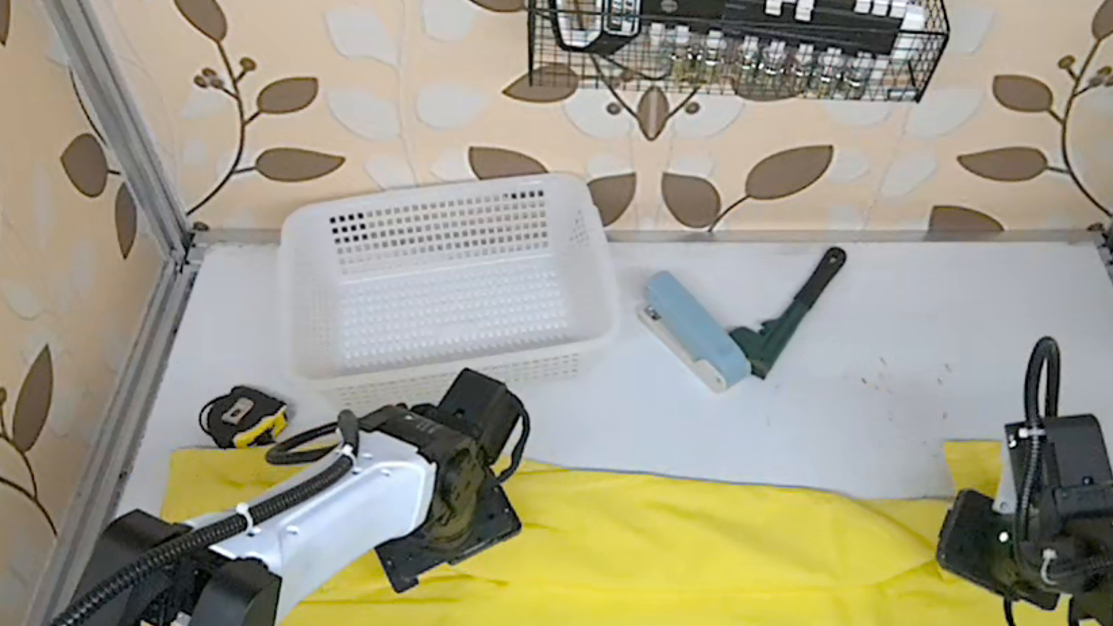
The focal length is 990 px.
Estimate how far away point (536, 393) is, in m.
1.054
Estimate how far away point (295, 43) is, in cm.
105.9
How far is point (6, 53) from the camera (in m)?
0.934
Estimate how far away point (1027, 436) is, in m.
0.698
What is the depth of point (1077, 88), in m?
1.096
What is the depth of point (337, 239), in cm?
114.0
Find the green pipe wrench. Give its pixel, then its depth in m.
(765, 343), 1.109 m
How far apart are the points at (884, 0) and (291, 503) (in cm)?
62.7
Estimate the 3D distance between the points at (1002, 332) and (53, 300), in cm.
103.3
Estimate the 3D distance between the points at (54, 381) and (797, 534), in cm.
75.7
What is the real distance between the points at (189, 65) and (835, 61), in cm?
68.9
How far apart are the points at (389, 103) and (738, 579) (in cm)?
63.5
